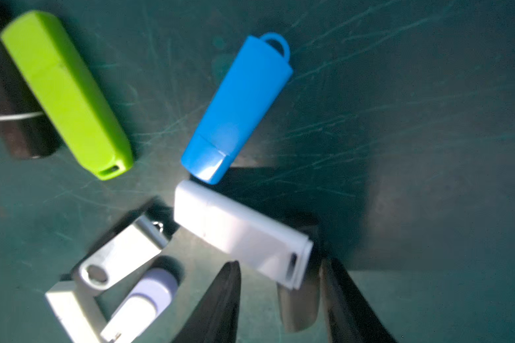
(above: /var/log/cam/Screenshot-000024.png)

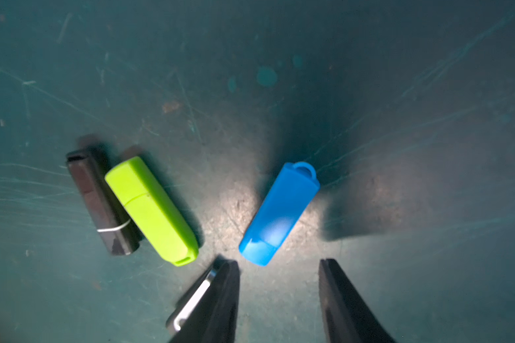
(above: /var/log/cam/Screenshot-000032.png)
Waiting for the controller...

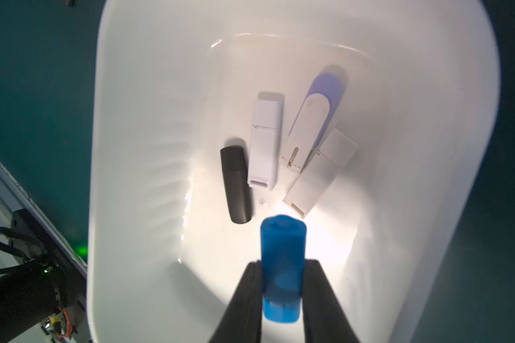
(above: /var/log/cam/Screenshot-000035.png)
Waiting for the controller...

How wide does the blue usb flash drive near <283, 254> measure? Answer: 1.5 centimetres
